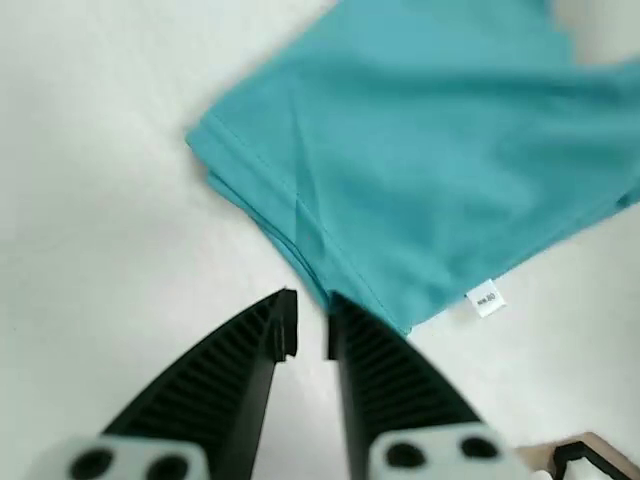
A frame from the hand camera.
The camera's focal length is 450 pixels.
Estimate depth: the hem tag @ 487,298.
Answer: 22.5 centimetres
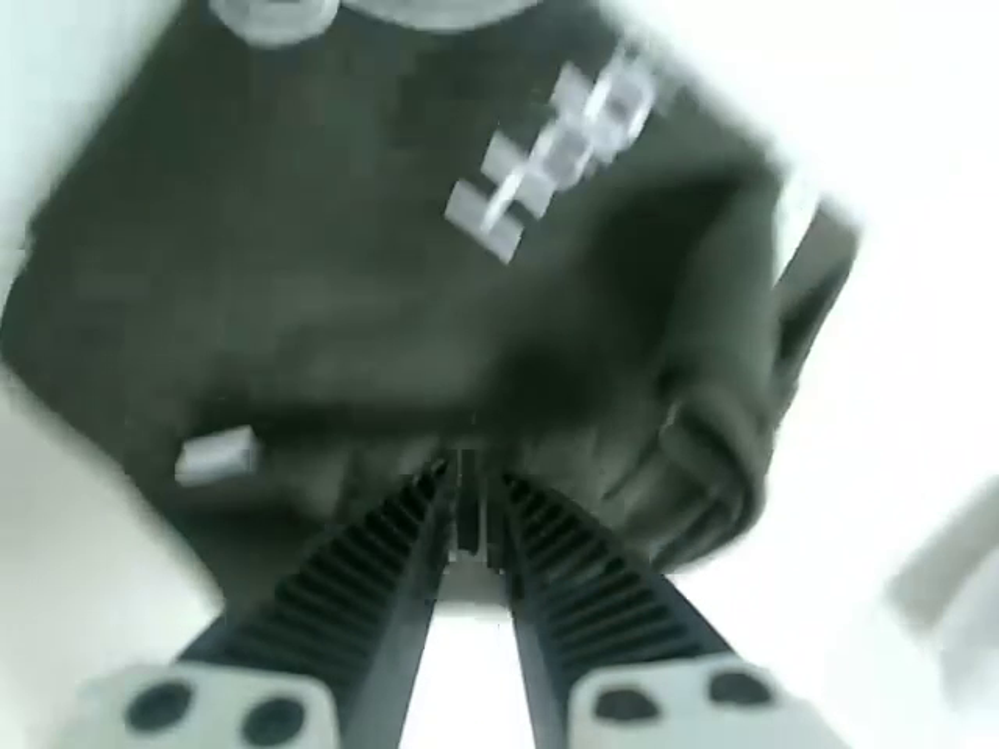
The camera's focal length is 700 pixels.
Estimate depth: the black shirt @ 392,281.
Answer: 17.7 centimetres
